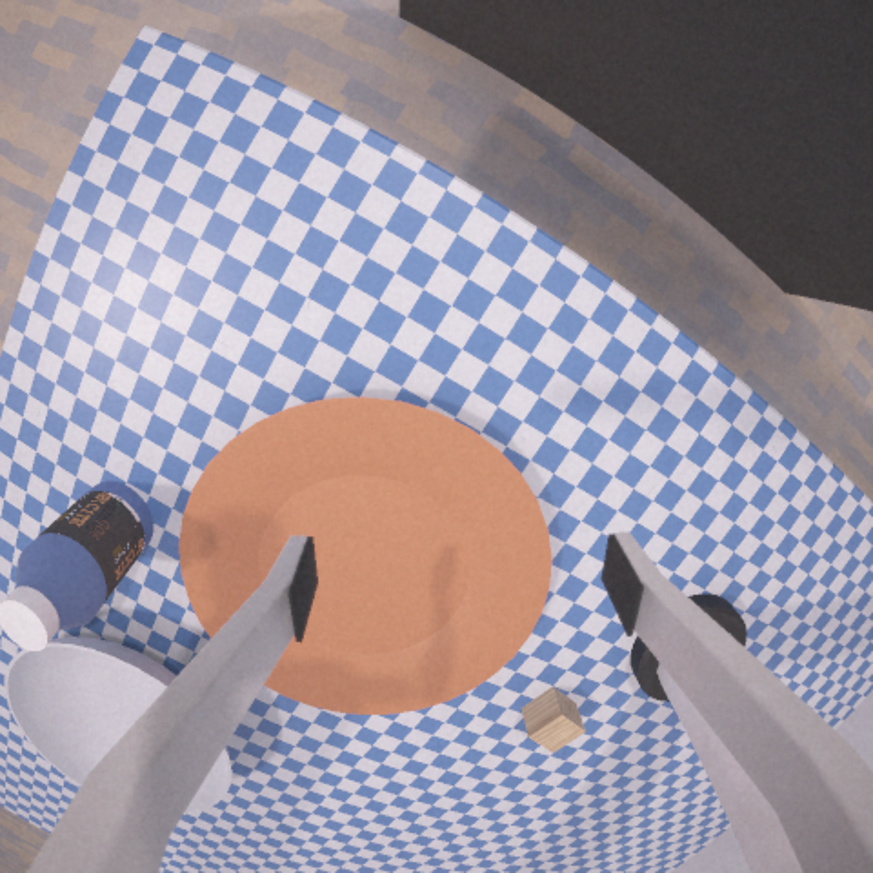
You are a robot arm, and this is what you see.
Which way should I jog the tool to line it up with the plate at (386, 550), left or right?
left

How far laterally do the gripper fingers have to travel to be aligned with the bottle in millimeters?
184 millimetres to the left

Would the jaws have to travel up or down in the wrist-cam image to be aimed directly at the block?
down

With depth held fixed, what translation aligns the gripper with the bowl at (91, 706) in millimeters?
283 millimetres to the left / 252 millimetres down

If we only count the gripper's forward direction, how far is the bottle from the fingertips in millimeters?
about 75 millimetres

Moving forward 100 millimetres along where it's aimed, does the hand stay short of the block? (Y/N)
Y

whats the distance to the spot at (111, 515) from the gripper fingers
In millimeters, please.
about 233 millimetres

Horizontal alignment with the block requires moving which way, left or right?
right

